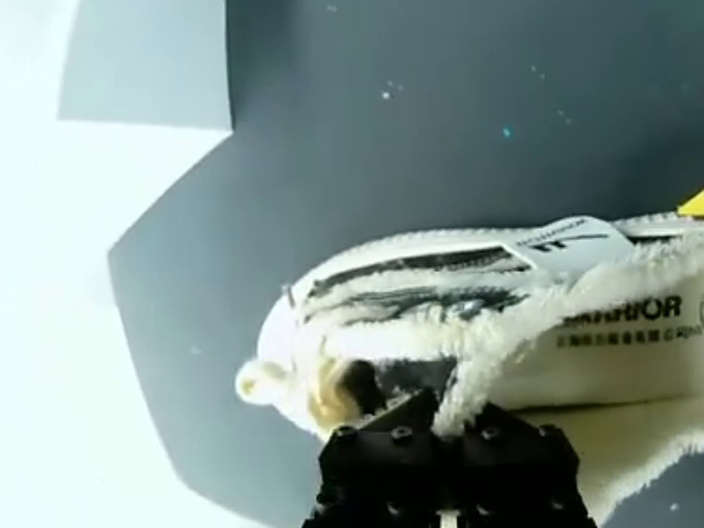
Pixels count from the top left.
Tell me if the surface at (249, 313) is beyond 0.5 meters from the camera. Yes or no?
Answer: No.
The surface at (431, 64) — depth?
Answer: Somewhere near 0.181 meters.
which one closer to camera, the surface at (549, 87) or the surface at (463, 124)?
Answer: Pretty sure it's the surface at (549, 87).
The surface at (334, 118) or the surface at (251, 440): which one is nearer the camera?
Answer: The surface at (334, 118), by the look of it.
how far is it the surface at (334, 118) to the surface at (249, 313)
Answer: ~0.156 meters
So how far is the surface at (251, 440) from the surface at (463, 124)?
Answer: I'd say 0.314 meters.
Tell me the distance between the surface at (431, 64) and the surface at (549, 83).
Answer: About 0.062 meters.
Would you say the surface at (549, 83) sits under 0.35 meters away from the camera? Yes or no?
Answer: Yes.
